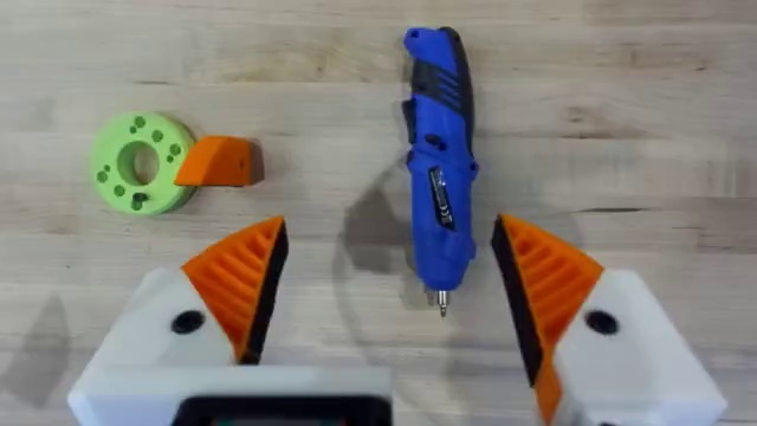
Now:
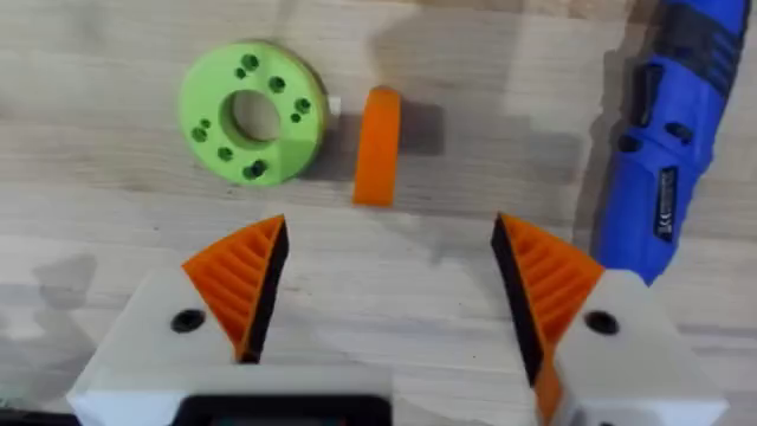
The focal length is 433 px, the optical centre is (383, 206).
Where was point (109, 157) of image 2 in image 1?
[41, 207]
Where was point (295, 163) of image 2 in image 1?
[169, 194]
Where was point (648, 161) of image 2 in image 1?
[420, 165]
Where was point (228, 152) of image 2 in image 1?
[122, 189]
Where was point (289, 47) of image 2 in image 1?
[173, 117]
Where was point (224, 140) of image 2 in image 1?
[119, 179]
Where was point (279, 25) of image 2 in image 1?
[167, 103]
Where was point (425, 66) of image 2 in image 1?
[267, 123]
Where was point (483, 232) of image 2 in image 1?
[329, 253]
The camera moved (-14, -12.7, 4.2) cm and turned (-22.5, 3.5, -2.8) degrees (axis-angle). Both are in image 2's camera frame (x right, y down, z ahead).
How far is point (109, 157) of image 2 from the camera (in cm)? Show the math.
In image 1: (41, 207)
Lens distortion: small
Without the rotation = (41, 207) rotated by (22.5, -3.5, 2.8) degrees = (-35, 2)
Shift in y = 2 − 157 = -155 px
Pixels from centre = 2 − 206 = -204 px
Depth = (focal length × move down − pixels from centre × move ahead) ÷ shift = (433 × (-12.7) − (-204) × 4.2) ÷ (-155) = (-5499.1 − (-856.8)) ÷ (-155) = -4642.3 ÷ (-155) = 30.0 cm
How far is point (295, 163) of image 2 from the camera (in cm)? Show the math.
In image 1: (169, 194)
Lens distortion: small
Without the rotation = (169, 194) rotated by (22.5, -3.5, 2.8) degrees = (116, -5)
Shift in x = 116 − 295 = -179 px
Pixels from centre = 116 − 383 = -267 px
Depth = (focal length × move right − pixels from centre × move ahead) ÷ shift = (433 × (-14) − (-267) × 4.2) ÷ (-179) = (-6062 − (-1121.4)) ÷ (-179) = -4940.6 ÷ (-179) = 27.6 cm
